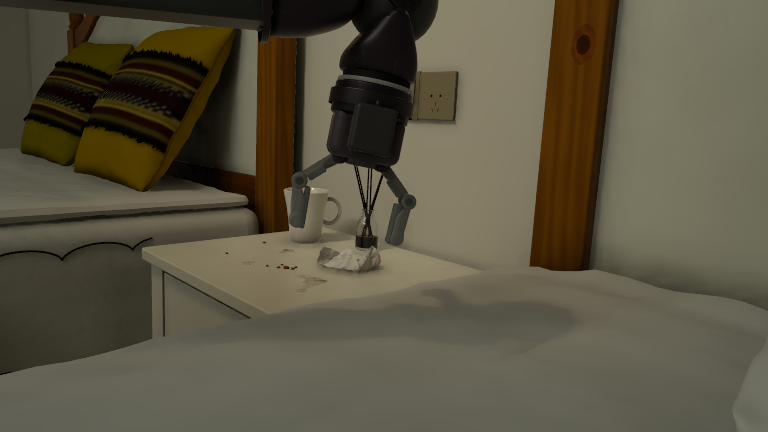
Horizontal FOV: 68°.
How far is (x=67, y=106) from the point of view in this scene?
1746 millimetres

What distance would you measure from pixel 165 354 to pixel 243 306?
30.9 centimetres

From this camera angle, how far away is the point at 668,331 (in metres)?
0.527

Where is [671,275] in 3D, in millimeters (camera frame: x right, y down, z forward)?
(348, 72, 687)

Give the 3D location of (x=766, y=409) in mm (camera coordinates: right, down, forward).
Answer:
(201, 102, 299)

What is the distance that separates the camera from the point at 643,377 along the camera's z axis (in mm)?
430

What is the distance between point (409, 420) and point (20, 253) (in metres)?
0.883

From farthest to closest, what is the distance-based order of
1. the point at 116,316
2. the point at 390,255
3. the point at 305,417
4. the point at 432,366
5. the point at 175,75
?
the point at 175,75, the point at 116,316, the point at 390,255, the point at 432,366, the point at 305,417

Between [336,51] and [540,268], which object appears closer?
[540,268]

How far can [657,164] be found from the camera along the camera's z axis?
0.689 m

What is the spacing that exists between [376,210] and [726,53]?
2.209 ft

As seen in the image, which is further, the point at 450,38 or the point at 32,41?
the point at 32,41

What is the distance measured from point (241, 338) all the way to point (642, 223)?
0.511 metres

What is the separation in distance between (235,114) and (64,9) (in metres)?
1.022

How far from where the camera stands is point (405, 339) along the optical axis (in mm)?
479

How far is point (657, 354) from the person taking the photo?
1.548 ft

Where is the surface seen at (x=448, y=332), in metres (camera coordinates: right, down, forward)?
(0.057, 0.103, 0.503)

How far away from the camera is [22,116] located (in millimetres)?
3060

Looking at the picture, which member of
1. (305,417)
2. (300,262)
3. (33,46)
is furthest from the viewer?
(33,46)

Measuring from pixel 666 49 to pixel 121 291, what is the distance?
99.7 centimetres

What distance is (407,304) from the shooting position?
1.869 feet

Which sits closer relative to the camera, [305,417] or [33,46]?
[305,417]

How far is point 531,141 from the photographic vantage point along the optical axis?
0.878 m
